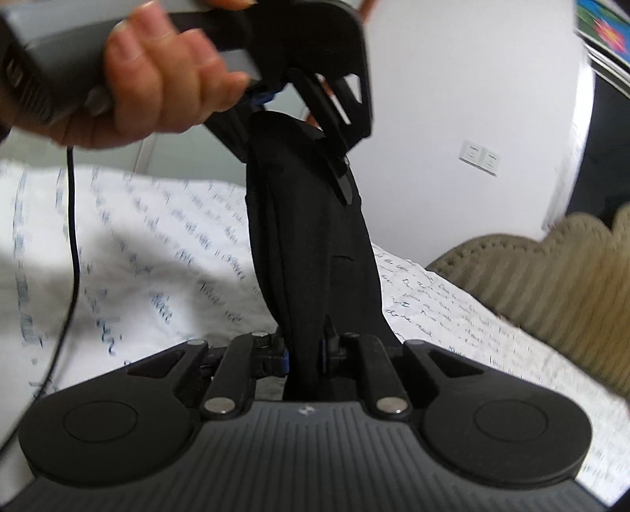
depth at pixel (482, 307): 67.5 centimeters
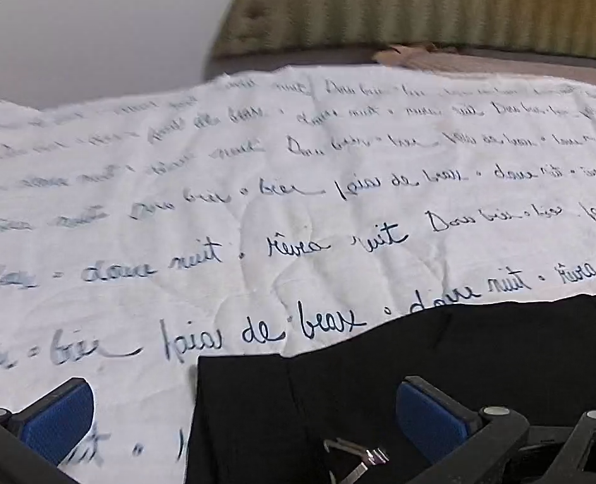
depth at pixel (151, 364): 23.1 centimeters
